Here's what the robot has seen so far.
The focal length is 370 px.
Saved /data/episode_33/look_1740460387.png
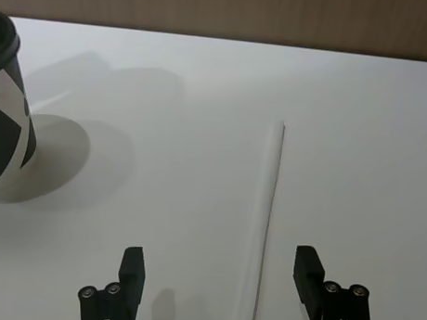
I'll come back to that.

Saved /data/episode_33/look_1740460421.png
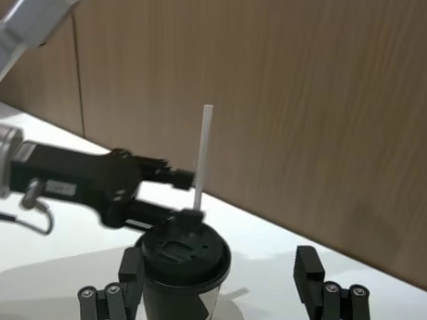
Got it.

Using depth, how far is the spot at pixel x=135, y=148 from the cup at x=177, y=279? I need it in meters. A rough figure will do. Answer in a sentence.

It comes to 0.44 m.

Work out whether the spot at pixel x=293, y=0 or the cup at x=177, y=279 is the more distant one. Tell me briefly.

Probably the spot at pixel x=293, y=0.

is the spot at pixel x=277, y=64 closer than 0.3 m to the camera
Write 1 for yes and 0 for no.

0

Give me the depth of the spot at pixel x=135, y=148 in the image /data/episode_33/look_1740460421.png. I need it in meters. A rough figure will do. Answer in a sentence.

Its depth is about 0.70 m.

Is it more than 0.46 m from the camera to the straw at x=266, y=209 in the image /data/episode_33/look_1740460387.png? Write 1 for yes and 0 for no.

0

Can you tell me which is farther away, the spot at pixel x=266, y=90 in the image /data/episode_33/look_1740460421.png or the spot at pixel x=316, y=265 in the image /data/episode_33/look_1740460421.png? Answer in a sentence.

The spot at pixel x=266, y=90 in the image /data/episode_33/look_1740460421.png is deeper.

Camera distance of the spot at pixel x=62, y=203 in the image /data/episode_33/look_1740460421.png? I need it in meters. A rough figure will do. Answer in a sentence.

I'd estimate 0.51 m.

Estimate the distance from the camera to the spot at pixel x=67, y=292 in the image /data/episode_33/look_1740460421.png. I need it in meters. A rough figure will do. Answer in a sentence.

The camera is 0.38 m from the spot at pixel x=67, y=292 in the image /data/episode_33/look_1740460421.png.

